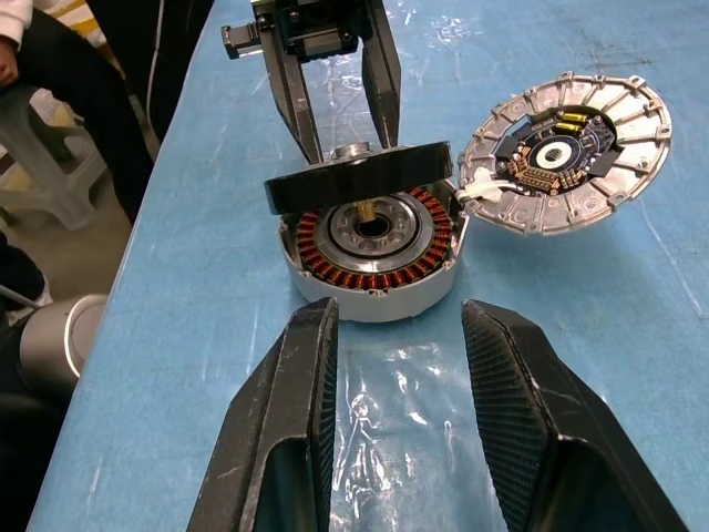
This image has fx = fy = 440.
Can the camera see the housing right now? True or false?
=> true
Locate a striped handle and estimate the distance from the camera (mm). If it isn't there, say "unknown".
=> unknown
